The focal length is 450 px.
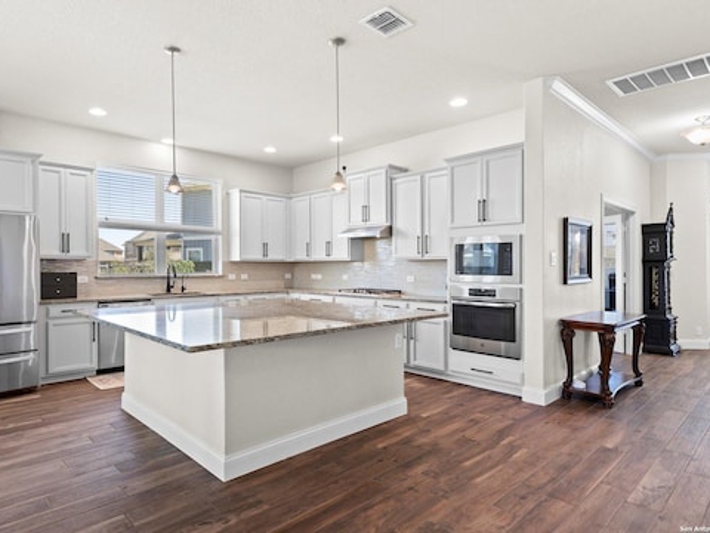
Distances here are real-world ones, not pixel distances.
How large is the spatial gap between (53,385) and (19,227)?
1681 mm

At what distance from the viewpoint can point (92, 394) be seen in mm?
4191

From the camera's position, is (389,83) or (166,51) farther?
(389,83)

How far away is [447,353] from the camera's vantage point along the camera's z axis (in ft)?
16.4

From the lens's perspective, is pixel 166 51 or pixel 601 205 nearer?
pixel 166 51

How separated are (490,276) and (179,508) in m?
3.45

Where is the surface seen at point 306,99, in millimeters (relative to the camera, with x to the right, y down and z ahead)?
(-502, -1700, 4586)

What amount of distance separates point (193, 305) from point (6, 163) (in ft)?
7.88

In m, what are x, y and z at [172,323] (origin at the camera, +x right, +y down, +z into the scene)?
(-1.19, 0.37, 2.84)

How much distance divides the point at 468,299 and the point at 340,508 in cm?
291

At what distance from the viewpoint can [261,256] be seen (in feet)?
22.6

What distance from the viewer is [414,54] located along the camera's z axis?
365 cm

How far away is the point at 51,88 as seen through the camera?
4028mm

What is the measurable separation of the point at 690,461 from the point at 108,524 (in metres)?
3.48

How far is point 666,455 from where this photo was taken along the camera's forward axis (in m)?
3.19

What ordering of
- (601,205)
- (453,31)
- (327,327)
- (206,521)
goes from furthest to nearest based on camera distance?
1. (601,205)
2. (453,31)
3. (327,327)
4. (206,521)

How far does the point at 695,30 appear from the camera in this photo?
11.2 ft

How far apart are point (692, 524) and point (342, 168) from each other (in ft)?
18.3

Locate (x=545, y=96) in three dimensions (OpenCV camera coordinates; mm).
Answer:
(1689, -1522, 4236)

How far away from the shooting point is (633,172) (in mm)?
6465

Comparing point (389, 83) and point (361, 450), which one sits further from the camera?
point (389, 83)

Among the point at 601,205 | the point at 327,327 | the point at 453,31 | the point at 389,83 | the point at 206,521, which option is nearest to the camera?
the point at 206,521

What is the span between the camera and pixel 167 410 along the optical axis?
3201 mm
